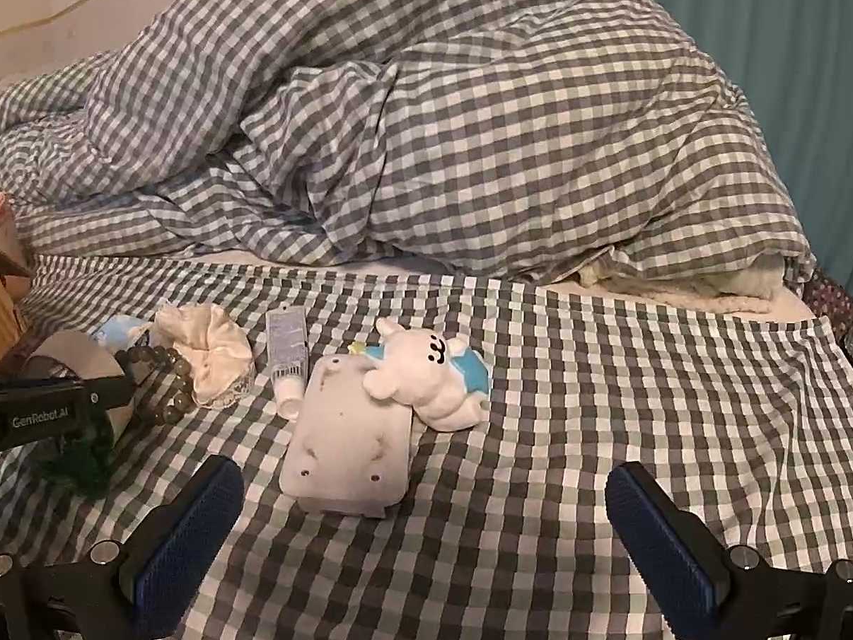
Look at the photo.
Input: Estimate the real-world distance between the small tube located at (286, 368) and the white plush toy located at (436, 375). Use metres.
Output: 0.109 m
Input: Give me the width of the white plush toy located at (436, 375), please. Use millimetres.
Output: 44 mm
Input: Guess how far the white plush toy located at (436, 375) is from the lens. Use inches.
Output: 8.7 in
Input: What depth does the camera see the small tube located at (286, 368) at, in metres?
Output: 0.274 m
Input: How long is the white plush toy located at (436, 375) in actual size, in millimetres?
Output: 62 mm
